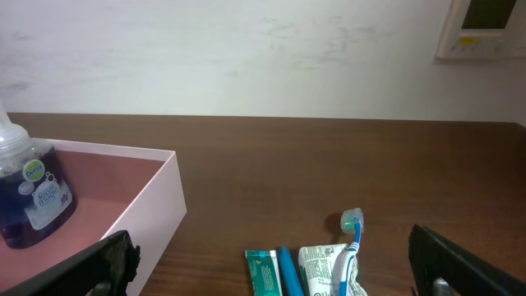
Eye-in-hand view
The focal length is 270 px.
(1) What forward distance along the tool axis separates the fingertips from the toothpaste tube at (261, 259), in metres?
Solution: 0.131 metres
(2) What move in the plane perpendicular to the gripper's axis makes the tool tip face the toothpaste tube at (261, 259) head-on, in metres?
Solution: right by 0.000 metres, down by 0.149 metres
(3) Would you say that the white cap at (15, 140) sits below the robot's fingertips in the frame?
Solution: no
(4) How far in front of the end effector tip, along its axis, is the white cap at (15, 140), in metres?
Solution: 0.172 metres
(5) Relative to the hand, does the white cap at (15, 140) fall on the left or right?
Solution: left
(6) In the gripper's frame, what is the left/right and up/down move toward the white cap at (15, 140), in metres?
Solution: left by 0.249 metres, down by 0.033 metres
